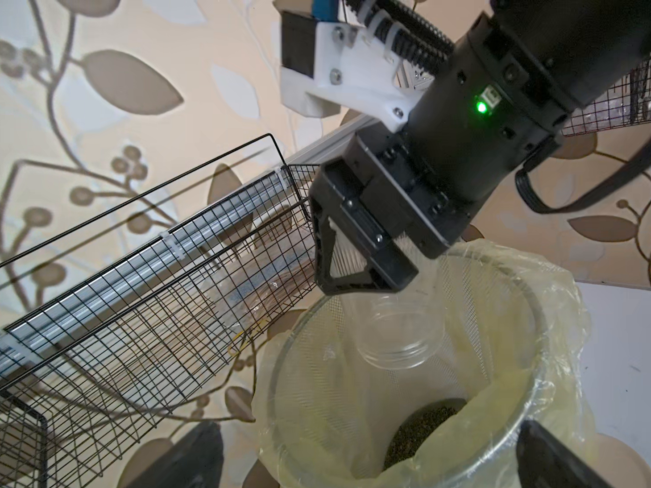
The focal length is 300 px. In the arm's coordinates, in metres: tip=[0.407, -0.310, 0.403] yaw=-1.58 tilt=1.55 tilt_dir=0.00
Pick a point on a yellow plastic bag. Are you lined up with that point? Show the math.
Yellow plastic bag: pixel (330, 406)
Where the gripper would land, going straight down: below the picture
Error right in the picture ≈ -0.126 m
Error up in the picture ≈ 0.186 m
Picture right, in the arm's axes = (cos(yaw), sin(yaw)) = (cos(-1.58), sin(-1.58)) = (-0.009, -1.000)
Picture up, in the arm's axes = (-sin(yaw), cos(yaw)) = (1.000, -0.009)
Move = error right * picture right + error up * picture up = -0.126 * (-0.009, -1.000) + 0.186 * (1.000, -0.009) = (0.187, 0.124) m
New position = tip + move = (0.407, -0.310) + (0.187, 0.124) = (0.594, -0.186) m
Length of the move = sqrt(0.187^2 + 0.124^2) = 0.224 m
Lined up (within 0.02 m)? 0.224 >= 0.02, so no
